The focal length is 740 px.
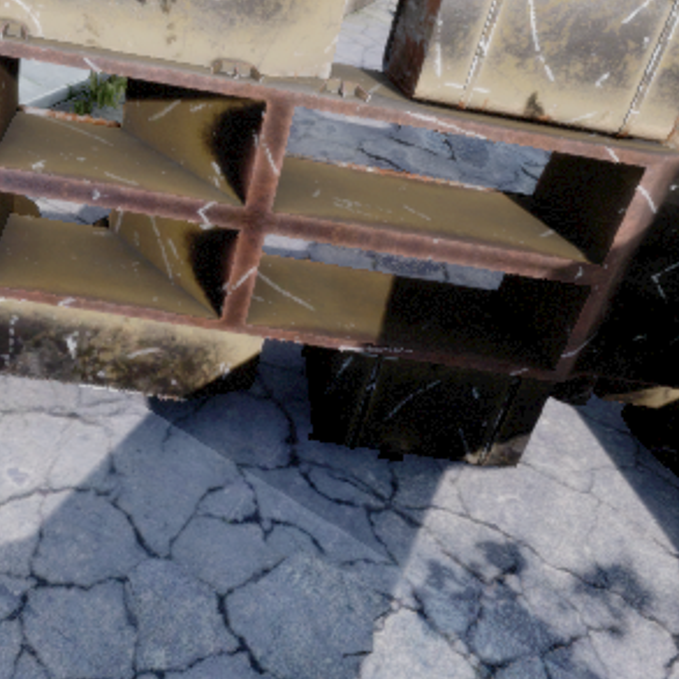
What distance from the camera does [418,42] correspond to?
12.8ft

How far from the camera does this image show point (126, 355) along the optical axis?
442 cm

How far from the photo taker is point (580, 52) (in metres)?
3.81

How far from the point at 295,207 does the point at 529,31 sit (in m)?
1.44

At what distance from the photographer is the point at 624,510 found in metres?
5.39

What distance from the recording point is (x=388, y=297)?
193 inches

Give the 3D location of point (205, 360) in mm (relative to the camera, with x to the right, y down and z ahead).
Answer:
(-850, 115, 4566)

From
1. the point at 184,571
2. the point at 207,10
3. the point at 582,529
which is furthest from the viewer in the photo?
the point at 582,529

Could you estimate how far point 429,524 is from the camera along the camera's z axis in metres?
4.80

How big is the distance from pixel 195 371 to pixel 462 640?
2.03 m

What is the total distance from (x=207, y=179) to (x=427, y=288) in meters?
1.86

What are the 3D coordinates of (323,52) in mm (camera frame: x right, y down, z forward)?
(-93, -1531, 3812)

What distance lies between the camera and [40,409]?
14.7ft

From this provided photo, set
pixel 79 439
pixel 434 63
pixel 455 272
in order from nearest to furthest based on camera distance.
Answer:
1. pixel 434 63
2. pixel 79 439
3. pixel 455 272

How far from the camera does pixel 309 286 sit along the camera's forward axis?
15.6ft

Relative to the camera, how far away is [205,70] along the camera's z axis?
11.4 ft

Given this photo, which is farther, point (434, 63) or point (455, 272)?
point (455, 272)

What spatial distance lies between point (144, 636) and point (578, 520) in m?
2.83

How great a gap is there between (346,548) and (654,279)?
2302mm

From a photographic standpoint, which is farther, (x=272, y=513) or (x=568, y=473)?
(x=568, y=473)

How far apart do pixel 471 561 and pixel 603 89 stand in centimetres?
272

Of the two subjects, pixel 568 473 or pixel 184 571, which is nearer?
pixel 184 571

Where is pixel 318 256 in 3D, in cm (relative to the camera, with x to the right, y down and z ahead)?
(-22, -76, 653)
